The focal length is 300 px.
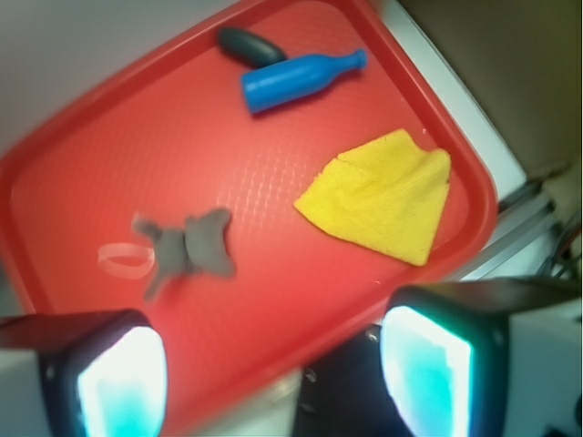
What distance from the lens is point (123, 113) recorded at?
283mm

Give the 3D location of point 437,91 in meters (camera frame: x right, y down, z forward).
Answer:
(0.155, -0.126, 0.279)

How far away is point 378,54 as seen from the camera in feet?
0.897

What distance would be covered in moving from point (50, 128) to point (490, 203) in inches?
16.40

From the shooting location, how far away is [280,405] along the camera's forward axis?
255 millimetres

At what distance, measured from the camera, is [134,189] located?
27.5 cm

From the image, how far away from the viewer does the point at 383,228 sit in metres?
0.240

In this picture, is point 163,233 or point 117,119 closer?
point 163,233

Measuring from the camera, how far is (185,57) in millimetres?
283

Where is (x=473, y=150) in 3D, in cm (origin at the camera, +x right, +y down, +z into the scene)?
(17.1, -6.3, 25.3)

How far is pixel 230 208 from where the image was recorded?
0.270m

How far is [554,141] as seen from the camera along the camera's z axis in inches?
8.89

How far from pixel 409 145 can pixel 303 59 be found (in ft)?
0.389

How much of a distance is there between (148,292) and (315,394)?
0.528 feet

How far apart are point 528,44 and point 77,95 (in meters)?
0.397

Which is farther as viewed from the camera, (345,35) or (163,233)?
(345,35)

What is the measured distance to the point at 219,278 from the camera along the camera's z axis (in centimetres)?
26.5

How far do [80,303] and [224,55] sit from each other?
27.1cm

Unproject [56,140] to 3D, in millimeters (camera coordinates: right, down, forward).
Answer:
(-219, -82, 283)

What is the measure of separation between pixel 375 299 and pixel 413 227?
67 millimetres
